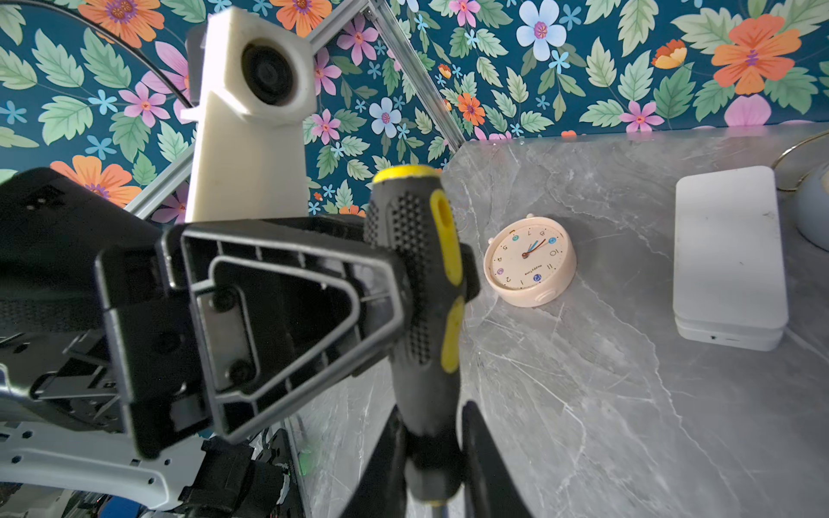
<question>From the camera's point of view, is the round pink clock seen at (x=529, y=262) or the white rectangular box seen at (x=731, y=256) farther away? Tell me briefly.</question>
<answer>The round pink clock is further.</answer>
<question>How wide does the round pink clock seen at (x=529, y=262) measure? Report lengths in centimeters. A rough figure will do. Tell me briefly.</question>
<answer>12 centimeters, roughly.</answer>
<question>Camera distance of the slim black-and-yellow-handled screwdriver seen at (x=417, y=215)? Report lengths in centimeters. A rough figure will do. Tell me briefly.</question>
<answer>Around 7 centimeters.</answer>
